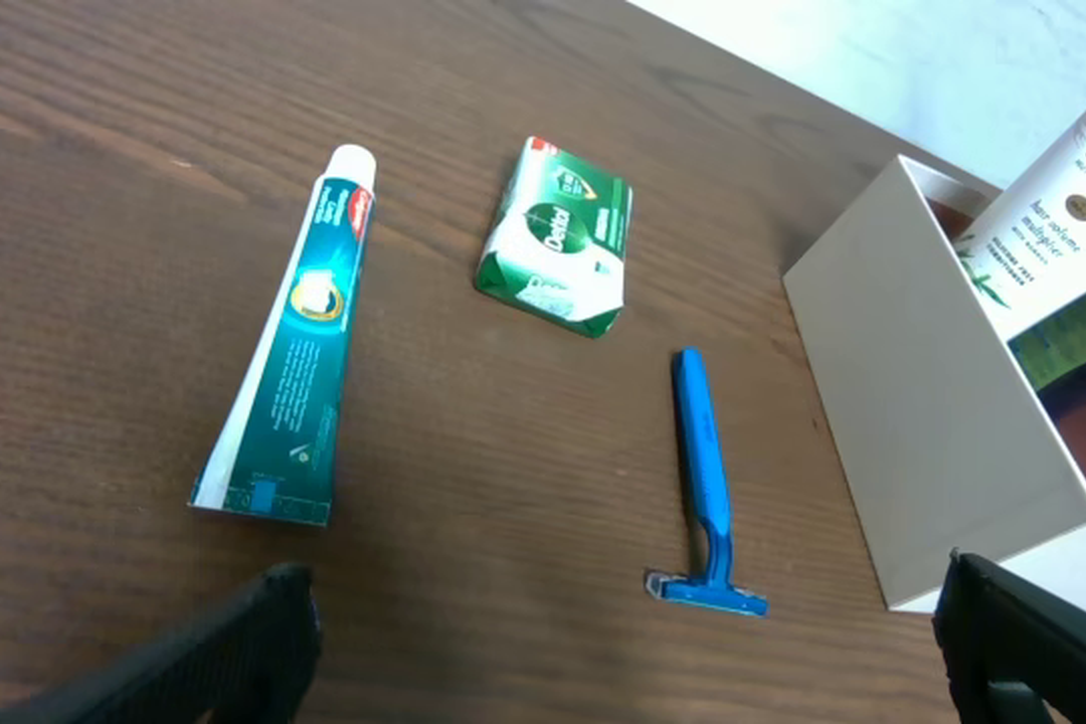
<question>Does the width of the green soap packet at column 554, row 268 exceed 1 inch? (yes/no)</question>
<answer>yes</answer>
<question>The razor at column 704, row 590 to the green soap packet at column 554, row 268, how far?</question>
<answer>About 5.1 inches, straight-line.</answer>
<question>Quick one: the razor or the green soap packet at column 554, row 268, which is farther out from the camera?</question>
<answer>The green soap packet is further away.</answer>
